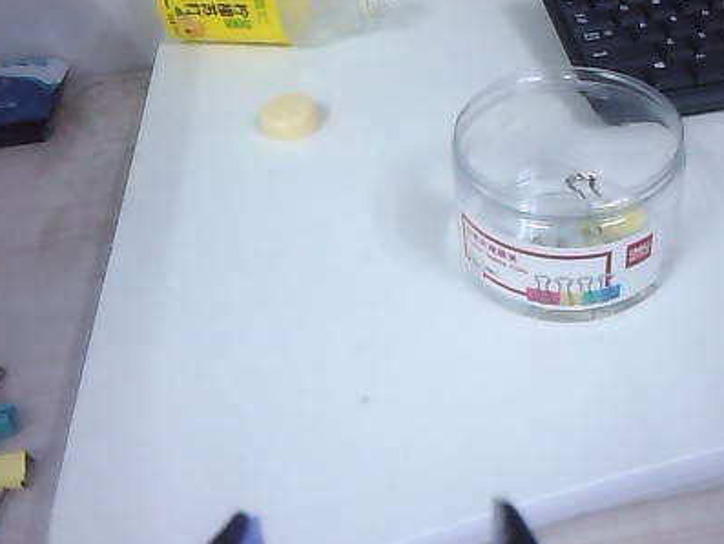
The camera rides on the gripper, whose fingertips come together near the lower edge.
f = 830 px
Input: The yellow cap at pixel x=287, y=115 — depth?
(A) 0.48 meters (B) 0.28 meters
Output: A
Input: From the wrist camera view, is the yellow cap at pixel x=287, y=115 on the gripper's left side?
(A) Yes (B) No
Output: A
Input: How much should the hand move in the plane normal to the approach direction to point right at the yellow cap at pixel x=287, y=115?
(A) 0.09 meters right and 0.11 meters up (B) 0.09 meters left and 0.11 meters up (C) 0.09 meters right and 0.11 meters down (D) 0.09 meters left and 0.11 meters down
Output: D
